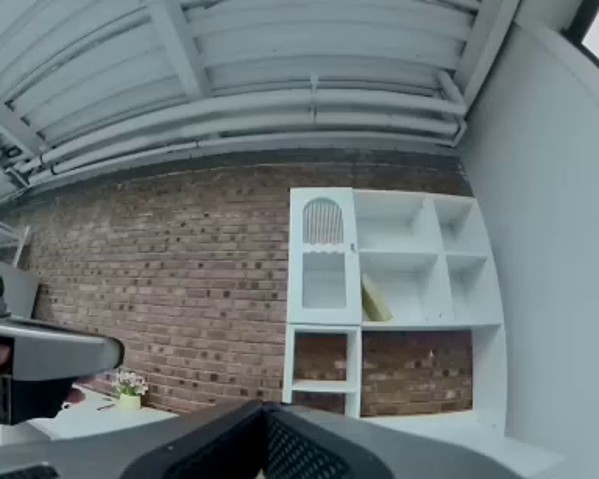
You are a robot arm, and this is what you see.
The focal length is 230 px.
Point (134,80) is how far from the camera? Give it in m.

1.466 m

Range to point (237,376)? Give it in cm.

107.9 cm

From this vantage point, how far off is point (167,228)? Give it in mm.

1493 mm

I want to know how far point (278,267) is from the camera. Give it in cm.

136.4 cm

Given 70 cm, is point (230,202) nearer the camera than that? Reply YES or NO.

NO

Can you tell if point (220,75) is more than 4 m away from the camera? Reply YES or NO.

NO

